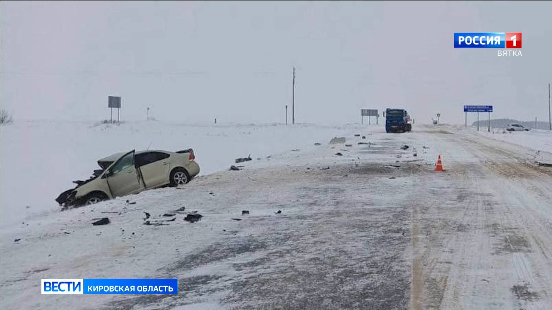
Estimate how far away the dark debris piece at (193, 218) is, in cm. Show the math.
Opposite edges: (183, 218), (202, 217)
Actual span ≈ 37.5 cm
Span in the image = √((202 − 183)² + (218 − 217)²) = 19 px
Focal length ≈ 530 px
Depth = focal length × actual span / span in the image = 530 × 37.5 / 19 = 1046.1 cm
